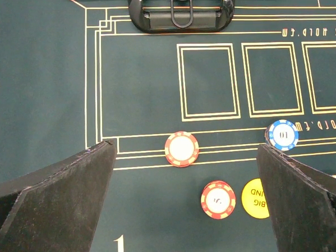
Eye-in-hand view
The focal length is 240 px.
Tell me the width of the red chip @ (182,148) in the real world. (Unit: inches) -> Just about 1.5 inches.
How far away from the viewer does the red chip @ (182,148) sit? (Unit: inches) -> The camera is 11.0 inches from the red chip @ (182,148).
